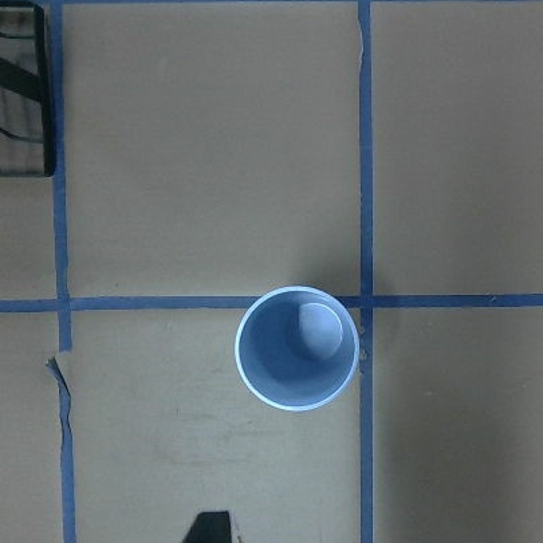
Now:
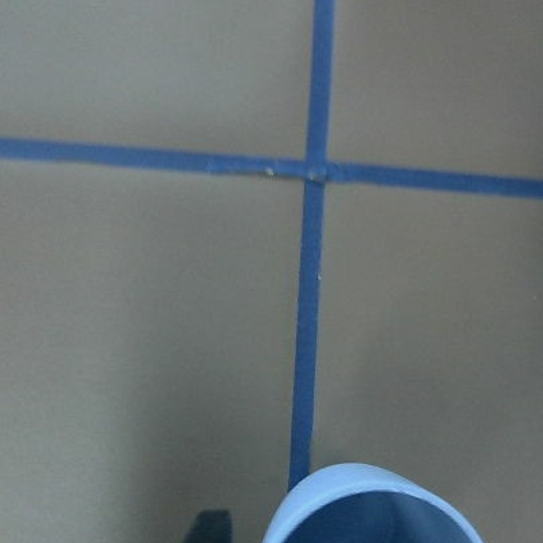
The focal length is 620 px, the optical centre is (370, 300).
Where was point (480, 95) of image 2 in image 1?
out of view
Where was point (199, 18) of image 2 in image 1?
out of view
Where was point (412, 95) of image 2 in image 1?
out of view
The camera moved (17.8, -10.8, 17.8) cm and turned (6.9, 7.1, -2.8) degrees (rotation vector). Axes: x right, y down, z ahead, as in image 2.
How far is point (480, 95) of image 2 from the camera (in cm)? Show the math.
In image 1: out of view, so can't triangulate
Estimated depth ≈ 35.7 cm
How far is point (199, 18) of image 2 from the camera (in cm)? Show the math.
In image 1: out of view, so can't triangulate
Estimated depth ≈ 34.0 cm
